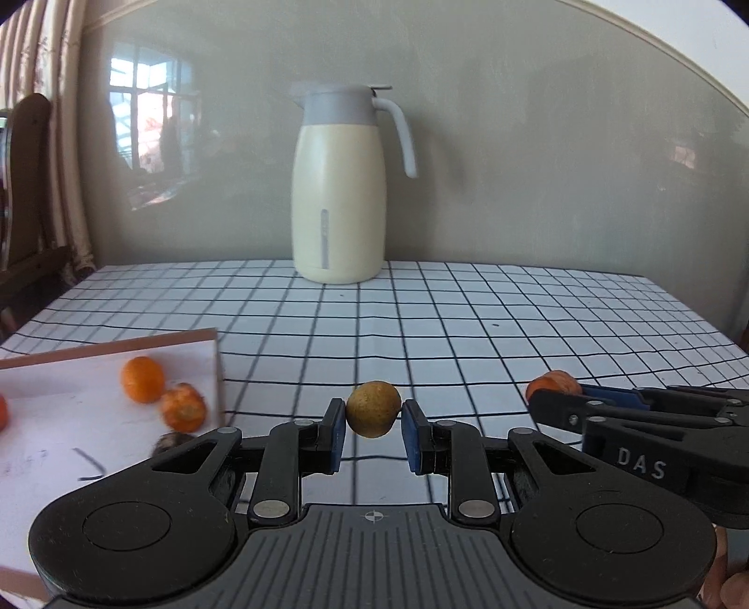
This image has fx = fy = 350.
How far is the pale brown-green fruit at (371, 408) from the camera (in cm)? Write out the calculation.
Real span ≈ 2.5 cm
Endpoints: (359, 434), (385, 382)
Span in the image = √((385 - 359)² + (434 - 382)²) = 58 px
Distance from the camera = focal length × real span / span in the image = 350 × 2.5 / 58 = 15.1 cm
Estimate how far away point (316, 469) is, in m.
0.097
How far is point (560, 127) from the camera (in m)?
0.498
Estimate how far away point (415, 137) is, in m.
0.517
